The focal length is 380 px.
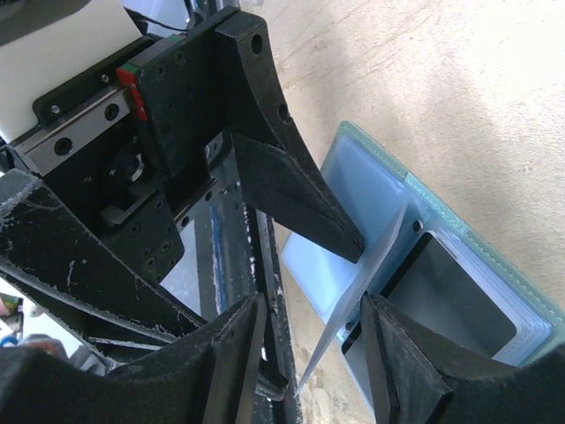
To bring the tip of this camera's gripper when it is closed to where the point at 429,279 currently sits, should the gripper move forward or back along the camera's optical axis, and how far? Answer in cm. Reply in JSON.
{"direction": "forward", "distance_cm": 2.2}

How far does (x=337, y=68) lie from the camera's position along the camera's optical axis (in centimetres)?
24.2

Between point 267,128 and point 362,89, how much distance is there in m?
0.082

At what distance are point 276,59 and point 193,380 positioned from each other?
0.936 ft

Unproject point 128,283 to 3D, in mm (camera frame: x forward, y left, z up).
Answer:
(127, 49, -23)

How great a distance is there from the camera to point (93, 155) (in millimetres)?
143

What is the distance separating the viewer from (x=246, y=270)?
32.4cm

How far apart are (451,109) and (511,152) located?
37 millimetres

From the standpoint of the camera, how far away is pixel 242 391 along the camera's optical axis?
108mm

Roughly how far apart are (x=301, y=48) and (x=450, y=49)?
0.134 metres

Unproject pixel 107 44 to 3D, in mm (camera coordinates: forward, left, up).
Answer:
(137, 60, 57)

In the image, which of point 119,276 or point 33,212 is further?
point 119,276

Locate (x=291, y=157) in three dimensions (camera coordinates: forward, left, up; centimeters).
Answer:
(17.4, -0.5, 2.5)

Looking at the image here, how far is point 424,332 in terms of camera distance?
0.306ft

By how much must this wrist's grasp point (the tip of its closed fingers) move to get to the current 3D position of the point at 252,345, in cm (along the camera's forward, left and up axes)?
(-2.0, 2.1, -0.6)

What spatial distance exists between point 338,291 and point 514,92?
0.127 m

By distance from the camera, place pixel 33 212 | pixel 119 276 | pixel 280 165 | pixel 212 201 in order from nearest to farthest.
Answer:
pixel 33 212, pixel 119 276, pixel 280 165, pixel 212 201

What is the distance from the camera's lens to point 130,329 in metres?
0.133

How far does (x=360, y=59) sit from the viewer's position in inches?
8.78

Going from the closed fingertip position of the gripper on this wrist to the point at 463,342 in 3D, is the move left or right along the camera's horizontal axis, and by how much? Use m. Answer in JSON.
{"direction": "right", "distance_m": 0.064}

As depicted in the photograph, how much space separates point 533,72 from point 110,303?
170mm

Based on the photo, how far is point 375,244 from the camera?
0.605ft

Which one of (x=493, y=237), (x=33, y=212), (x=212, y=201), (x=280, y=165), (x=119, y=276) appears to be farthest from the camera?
(x=212, y=201)

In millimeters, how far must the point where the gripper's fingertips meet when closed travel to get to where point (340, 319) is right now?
59

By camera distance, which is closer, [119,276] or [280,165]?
[119,276]

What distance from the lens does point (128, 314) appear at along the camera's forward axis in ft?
0.414

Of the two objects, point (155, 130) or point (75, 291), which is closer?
point (75, 291)
